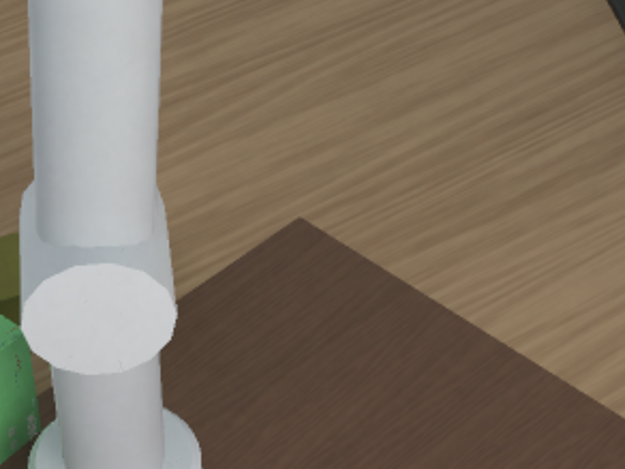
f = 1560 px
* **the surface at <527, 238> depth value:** 93.1 centimetres
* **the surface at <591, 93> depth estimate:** 104.2 centimetres
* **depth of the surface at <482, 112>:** 102.4 centimetres
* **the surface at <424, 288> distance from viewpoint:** 89.6 centimetres
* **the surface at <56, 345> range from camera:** 64.6 centimetres
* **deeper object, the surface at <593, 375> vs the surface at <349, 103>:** the surface at <349, 103>
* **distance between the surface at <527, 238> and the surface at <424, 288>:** 7.7 centimetres
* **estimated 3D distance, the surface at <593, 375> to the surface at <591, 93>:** 26.0 centimetres
